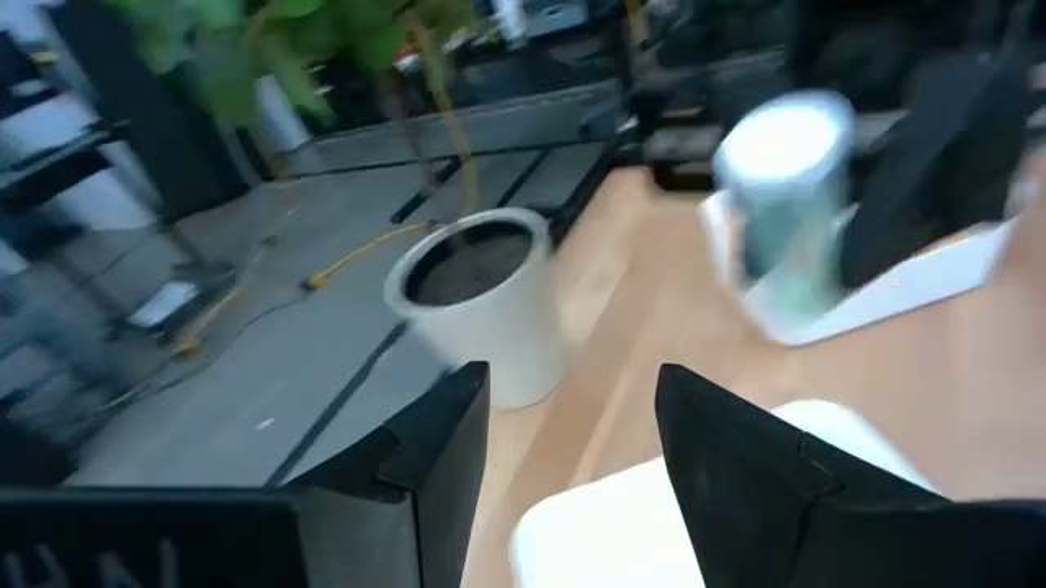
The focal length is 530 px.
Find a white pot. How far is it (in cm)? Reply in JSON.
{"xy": [499, 329], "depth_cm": 40.3}
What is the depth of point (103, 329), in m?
3.018
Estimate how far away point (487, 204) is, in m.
2.773
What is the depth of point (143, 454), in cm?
212.3
